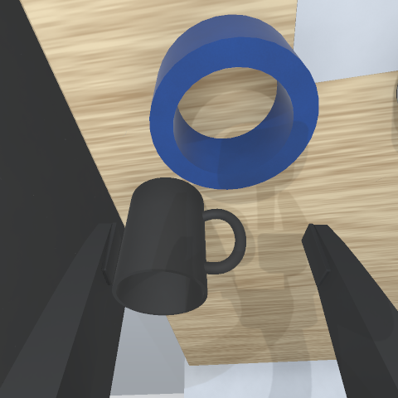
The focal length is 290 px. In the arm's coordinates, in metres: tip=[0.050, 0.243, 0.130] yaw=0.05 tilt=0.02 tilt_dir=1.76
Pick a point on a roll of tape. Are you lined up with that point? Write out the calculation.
Roll of tape: at (253, 146)
Where the gripper would land: (203, 94)
Error right in the image ≈ 0.039 m
Error up in the image ≈ -0.031 m
Image right, in the arm's axes = (cos(yaw), sin(yaw)) = (cos(0.05), sin(0.05)) = (0.999, 0.050)
Image up, in the arm's axes = (-sin(yaw), cos(yaw)) = (-0.050, 0.999)
Move = error right × image right + error up × image up = 0.039 × (0.999, 0.050) + (-0.031) × (-0.050, 0.999) = (0.041, -0.029) m
New position = tip + move = (0.050, 0.243) + (0.041, -0.029) = (0.091, 0.214) m
Distance to move = √(0.041² + (-0.029)²) = 0.050 m
Lined up (within 0.02 m)? 0.050 ≥ 0.02, so no
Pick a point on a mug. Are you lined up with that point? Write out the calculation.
Mug: at (169, 247)
Where the gripper would land: (203, 94)
Error right in the image ≈ -0.025 m
Error up in the image ≈ -0.083 m
Image right, in the arm's axes = (cos(yaw), sin(yaw)) = (cos(0.05), sin(0.05)) = (0.999, 0.050)
Image up, in the arm's axes = (-sin(yaw), cos(yaw)) = (-0.050, 0.999)
Move = error right × image right + error up × image up = -0.025 × (0.999, 0.050) + (-0.083) × (-0.050, 0.999) = (-0.021, -0.084) m
New position = tip + move = (0.050, 0.243) + (-0.021, -0.084) = (0.029, 0.159) m
Distance to move = √((-0.021)² + (-0.084)²) = 0.087 m
Lined up (within 0.02 m)? 0.087 ≥ 0.02, so no
